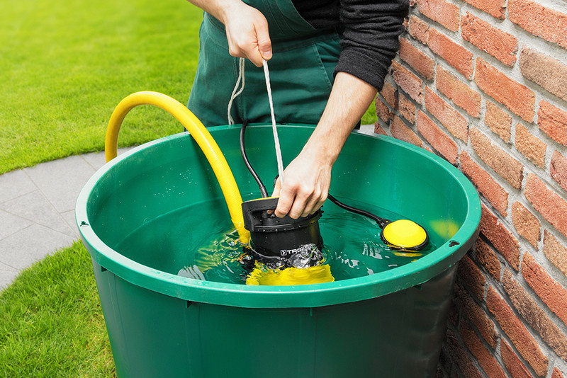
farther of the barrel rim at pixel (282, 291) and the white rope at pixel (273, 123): the white rope
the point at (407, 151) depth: 2.0 meters
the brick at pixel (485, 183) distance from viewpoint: 1.8 meters
